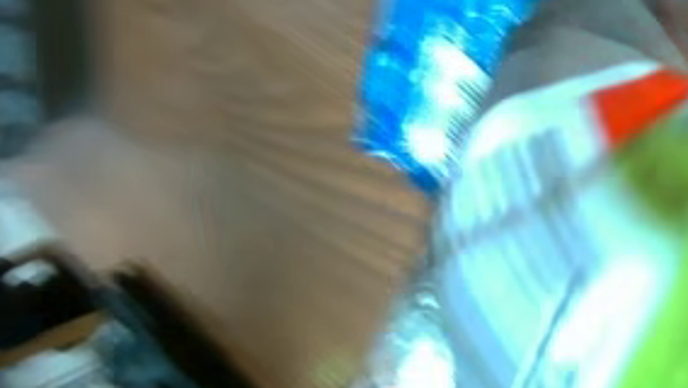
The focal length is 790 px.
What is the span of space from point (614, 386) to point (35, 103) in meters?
0.439

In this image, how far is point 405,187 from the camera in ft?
1.003

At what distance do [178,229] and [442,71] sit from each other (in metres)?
0.271

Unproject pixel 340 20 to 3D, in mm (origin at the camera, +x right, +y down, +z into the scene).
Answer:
(0, -65, 304)

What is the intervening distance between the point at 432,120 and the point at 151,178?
0.875 ft

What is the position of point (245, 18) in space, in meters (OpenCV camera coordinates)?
(-0.039, -0.075, 0.351)

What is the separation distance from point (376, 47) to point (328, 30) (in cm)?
6.0

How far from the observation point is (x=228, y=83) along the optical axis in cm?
37.9

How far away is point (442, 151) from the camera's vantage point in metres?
0.248

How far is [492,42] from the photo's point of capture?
0.713ft

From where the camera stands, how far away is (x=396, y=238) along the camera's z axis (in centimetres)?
32.1

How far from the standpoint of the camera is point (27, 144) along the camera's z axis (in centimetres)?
46.6

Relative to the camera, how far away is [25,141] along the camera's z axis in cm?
46.5

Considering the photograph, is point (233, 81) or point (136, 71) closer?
point (233, 81)

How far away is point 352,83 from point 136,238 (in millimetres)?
258

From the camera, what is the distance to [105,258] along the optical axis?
571 mm

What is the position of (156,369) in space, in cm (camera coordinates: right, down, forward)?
(-10.6, 10.3, 48.3)

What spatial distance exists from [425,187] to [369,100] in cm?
3.5

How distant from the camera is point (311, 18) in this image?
1.041ft
